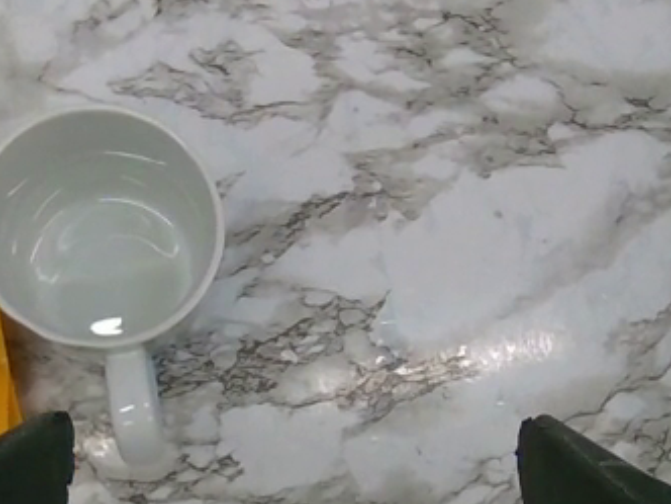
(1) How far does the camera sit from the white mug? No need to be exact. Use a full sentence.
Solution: The estimated depth of the white mug from the camera is 36 centimeters.
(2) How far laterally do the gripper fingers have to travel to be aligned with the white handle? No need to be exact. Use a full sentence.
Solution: The lateral shift required before the jaws line up with the white handle is 6 centimeters to the left.
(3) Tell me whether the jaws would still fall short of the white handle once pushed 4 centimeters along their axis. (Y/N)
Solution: Y
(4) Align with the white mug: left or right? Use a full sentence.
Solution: With the gripper as reference, the white mug sits to the left.
